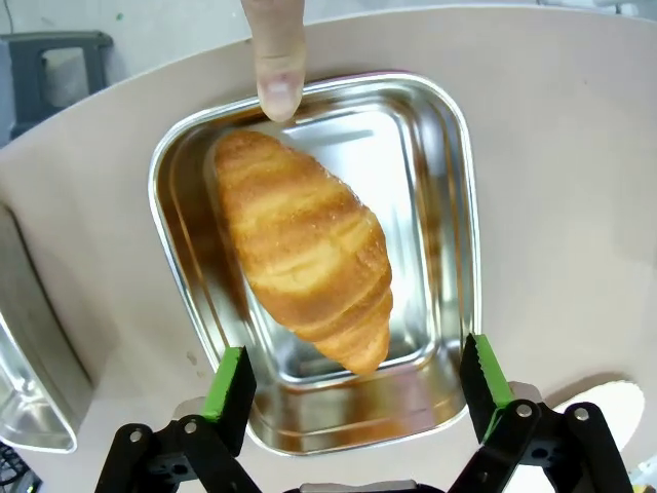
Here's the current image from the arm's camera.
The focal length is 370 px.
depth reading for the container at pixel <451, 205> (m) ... 0.162
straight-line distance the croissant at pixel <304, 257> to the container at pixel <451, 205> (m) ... 0.070
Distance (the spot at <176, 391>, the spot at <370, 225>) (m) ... 0.182
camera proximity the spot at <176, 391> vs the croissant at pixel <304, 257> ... croissant at pixel <304, 257>
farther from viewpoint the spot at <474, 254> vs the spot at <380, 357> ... spot at <380, 357>
